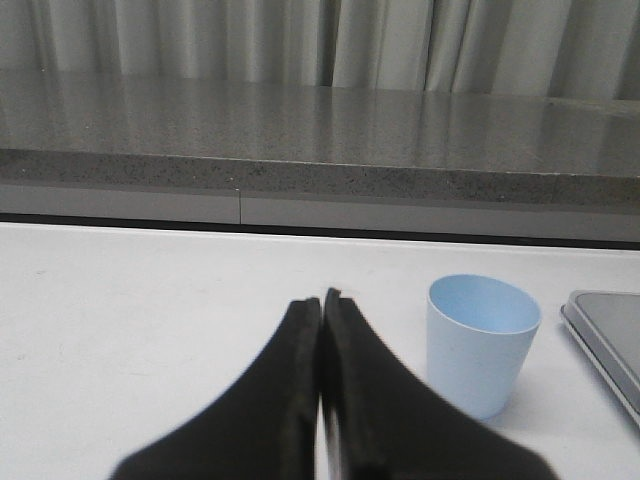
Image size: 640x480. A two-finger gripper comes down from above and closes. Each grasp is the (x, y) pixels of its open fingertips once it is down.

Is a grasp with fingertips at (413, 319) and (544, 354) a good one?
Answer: Yes

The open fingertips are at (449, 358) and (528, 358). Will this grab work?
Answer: No

